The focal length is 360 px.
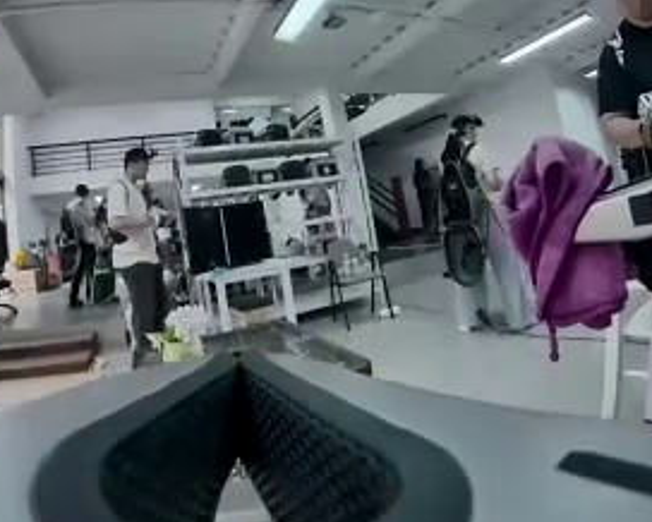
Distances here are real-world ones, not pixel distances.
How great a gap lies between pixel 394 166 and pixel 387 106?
1.13 m

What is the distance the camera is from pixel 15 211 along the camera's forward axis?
12.992 ft

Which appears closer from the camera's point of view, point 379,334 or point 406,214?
point 379,334

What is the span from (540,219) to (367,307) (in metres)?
3.99

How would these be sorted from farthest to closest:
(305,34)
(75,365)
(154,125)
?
1. (154,125)
2. (305,34)
3. (75,365)

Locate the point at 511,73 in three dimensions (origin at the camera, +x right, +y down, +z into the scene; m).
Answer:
(3.134, -2.818, 5.240)

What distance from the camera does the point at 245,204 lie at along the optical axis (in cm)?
278.9

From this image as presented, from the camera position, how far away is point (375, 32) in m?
3.54

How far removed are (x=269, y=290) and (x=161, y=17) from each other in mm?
2825

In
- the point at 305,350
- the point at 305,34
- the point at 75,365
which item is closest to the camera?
the point at 305,350

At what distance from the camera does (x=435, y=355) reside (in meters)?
2.75

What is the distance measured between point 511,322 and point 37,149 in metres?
5.93

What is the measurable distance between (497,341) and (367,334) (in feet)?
3.60

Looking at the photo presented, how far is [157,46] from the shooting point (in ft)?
9.12

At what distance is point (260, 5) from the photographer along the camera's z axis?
2.33 m

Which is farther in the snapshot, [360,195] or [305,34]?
[360,195]

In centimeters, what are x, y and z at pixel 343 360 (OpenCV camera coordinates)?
(5.7, 29.2, 110.2)

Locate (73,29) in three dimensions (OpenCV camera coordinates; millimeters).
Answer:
(-2047, -1869, 2088)

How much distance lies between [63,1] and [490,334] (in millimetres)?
4172

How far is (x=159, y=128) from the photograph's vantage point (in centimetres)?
476.5

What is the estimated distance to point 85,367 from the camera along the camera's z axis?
2.74 meters

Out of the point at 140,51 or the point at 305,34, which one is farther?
the point at 305,34

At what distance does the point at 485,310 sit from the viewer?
3022 millimetres
